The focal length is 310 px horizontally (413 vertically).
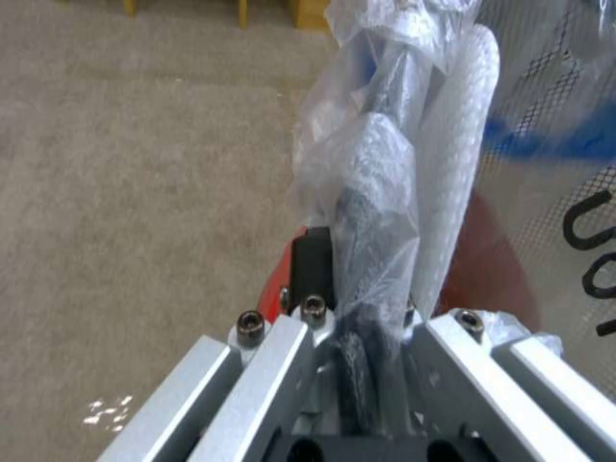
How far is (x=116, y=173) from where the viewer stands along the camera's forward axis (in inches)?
24.49

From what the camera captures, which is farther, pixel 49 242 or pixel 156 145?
pixel 156 145

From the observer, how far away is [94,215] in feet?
1.859

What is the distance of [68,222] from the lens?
55.1 centimetres

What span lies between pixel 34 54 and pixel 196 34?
38.8 cm

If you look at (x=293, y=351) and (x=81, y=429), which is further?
(x=81, y=429)

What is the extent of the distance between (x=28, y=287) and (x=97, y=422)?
21.3 centimetres

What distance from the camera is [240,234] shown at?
60.3cm

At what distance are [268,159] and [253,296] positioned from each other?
267 mm

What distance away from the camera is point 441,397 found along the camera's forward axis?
0.267 feet

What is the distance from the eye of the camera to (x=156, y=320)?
1.626ft

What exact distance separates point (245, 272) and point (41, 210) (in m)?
0.371

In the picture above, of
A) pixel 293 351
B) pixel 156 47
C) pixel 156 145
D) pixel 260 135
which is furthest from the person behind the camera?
pixel 156 47

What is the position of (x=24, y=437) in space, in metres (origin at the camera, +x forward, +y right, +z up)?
(0.393, -0.356, -0.197)

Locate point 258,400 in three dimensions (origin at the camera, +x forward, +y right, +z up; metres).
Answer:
(0.069, -0.011, -0.028)

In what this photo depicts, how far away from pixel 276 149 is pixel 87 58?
513mm

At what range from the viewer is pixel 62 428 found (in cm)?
40.4

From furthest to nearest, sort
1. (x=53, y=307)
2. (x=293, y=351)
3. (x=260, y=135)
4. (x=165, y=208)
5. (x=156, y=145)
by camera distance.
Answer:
(x=260, y=135) → (x=156, y=145) → (x=165, y=208) → (x=53, y=307) → (x=293, y=351)

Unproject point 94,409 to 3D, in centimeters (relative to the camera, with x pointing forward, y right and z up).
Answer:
(42.1, -28.9, -18.2)

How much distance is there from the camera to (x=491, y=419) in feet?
0.212

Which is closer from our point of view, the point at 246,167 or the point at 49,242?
the point at 49,242

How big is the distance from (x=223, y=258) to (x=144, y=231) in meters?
0.150

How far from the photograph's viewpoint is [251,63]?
892 millimetres
